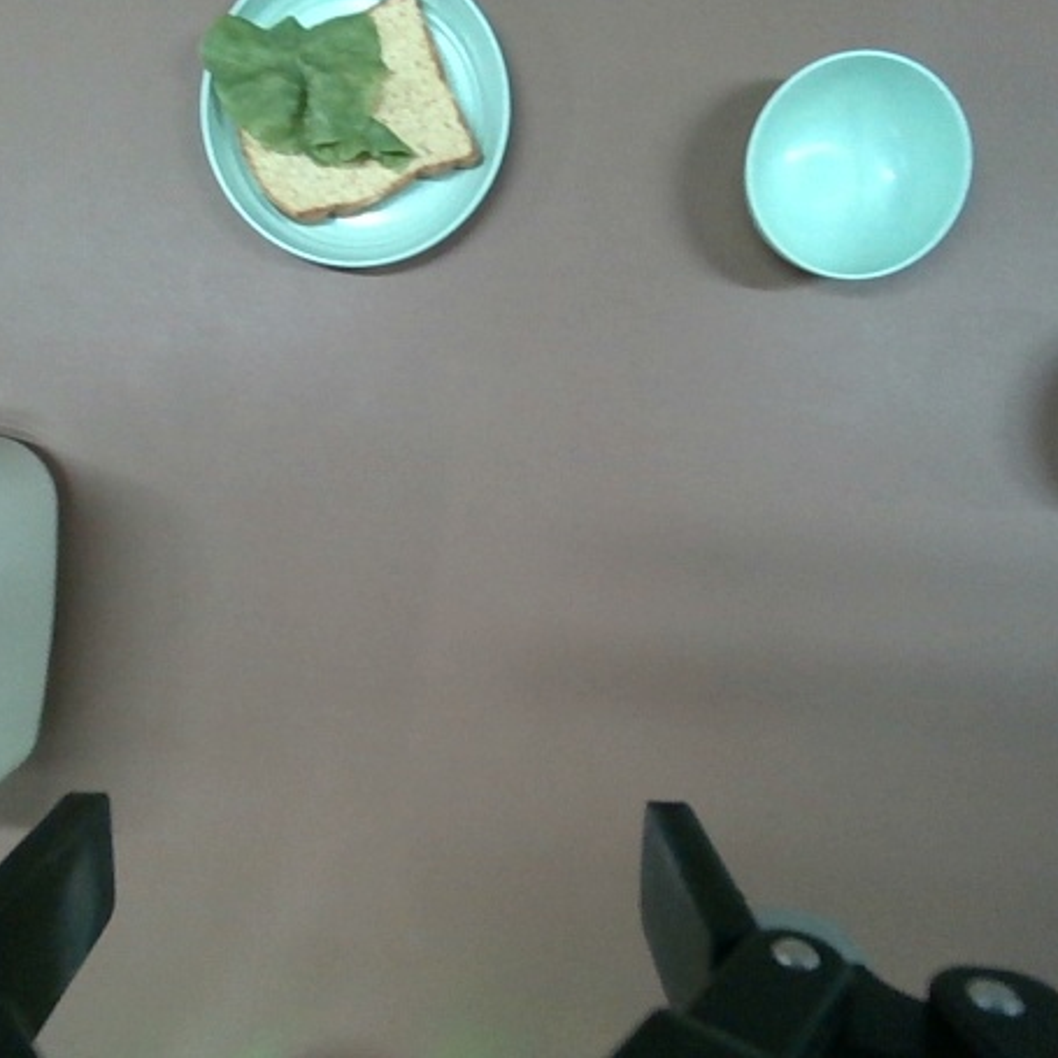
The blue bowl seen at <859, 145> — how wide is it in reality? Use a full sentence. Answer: Width-wise, the blue bowl seen at <859, 145> comes in at 13.1 cm.
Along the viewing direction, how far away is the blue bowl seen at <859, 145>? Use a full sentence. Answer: The blue bowl seen at <859, 145> sits 57.5 cm from the camera.
